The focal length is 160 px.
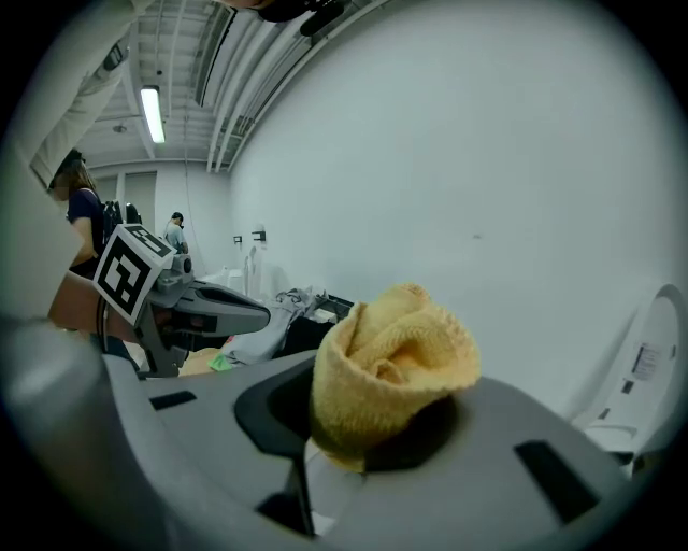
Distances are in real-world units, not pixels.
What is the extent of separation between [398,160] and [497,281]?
0.530 meters

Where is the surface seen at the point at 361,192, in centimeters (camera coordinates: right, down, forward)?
(6.2, -34.9, 67.0)

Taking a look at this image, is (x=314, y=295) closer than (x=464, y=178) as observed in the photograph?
No

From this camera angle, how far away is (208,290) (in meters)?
0.166

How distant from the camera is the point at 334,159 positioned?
2.455 ft

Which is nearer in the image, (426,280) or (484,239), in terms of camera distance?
(484,239)

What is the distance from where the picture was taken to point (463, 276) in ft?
1.439

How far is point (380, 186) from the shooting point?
0.604 m

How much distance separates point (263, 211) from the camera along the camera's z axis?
147.7 centimetres

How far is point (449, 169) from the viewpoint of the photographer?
1.358 ft

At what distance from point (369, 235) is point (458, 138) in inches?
19.08

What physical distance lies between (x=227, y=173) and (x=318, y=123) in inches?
131.76

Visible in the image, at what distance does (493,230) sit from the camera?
36.0cm

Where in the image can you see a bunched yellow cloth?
(393, 361)

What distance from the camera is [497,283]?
369 millimetres

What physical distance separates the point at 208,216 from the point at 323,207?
3262mm

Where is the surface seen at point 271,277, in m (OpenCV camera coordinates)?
(-0.742, 0.054, 1.497)

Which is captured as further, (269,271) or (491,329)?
(269,271)
